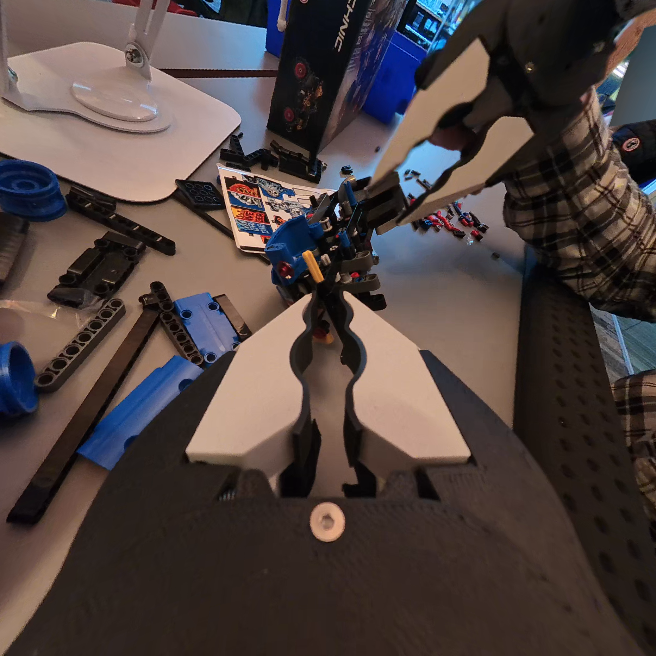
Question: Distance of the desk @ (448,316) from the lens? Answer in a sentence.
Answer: Relative to the camera, the desk @ (448,316) sits at a depth of 284 millimeters.

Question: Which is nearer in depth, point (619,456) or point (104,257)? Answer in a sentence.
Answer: Comparing how far point (619,456) and point (104,257) are from the camera, the nearer is point (104,257).

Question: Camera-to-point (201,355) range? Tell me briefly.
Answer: Measured from the camera, point (201,355) is 159 millimeters away.

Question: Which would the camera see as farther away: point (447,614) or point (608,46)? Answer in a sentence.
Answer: In terms of distance to the camera, between point (447,614) and point (608,46) the larger belongs to point (608,46).

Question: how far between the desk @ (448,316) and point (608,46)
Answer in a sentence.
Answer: Measured in 3D, the distance from the desk @ (448,316) to point (608,46) is 202 millimeters.

